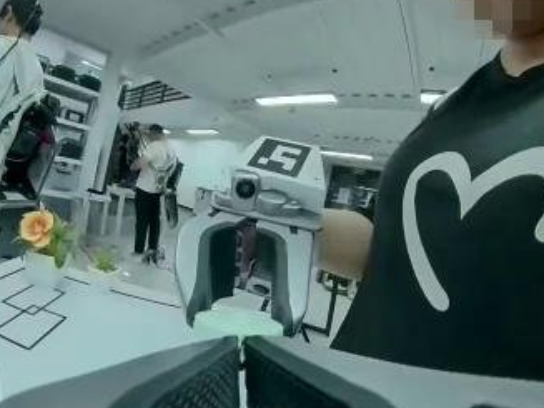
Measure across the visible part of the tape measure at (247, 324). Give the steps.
Physical size ≈ 4.9 cm
Edges: (195, 318), (281, 328)
Size in pixels = √((281 − 195)² + (328 − 318)²) = 87 px
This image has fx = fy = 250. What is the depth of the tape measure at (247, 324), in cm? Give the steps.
Depth = focal length × physical size / size in pixels = 250 × 4.9 / 87 = 14.1 cm
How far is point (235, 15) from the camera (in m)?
2.220
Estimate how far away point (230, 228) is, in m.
0.215
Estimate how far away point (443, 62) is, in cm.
200.3
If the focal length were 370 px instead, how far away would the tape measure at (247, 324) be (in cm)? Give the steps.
Depth = focal length × physical size / size in pixels = 370 × 4.9 / 87 = 20.8 cm
